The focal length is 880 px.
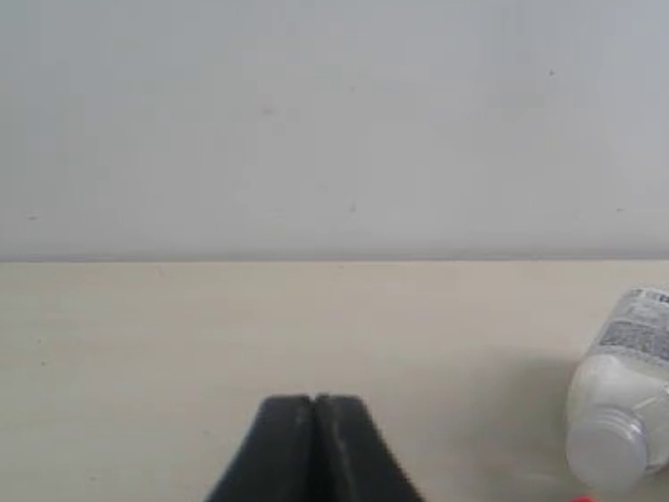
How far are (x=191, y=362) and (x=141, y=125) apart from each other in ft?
0.647

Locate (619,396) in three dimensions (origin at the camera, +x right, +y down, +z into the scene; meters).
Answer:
(0.148, 0.076, 0.470)

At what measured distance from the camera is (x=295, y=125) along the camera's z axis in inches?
26.84

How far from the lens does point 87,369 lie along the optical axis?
547mm

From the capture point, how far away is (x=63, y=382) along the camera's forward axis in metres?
0.531

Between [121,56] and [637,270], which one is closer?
[121,56]

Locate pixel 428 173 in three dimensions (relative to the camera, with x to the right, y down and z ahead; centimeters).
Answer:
(7.7, -6.3, 72.4)

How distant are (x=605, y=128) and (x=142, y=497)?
0.488m

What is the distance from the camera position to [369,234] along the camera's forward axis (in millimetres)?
739

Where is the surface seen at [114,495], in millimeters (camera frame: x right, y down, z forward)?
(-110, 122, 444)

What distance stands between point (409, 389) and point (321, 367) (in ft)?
0.191

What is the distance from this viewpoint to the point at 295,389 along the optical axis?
21.60 inches

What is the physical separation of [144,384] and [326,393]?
0.111m

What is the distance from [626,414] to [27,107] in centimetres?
45.1

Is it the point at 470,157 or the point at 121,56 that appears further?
the point at 470,157

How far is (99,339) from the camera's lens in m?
0.580

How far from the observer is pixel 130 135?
66.0 cm

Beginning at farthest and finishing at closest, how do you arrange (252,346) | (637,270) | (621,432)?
(637,270)
(252,346)
(621,432)

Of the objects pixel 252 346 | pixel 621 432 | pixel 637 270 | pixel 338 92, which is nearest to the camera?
pixel 621 432

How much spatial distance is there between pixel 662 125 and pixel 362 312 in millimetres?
310

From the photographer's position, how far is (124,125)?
655 mm

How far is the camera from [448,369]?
587mm

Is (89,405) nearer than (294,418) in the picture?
No
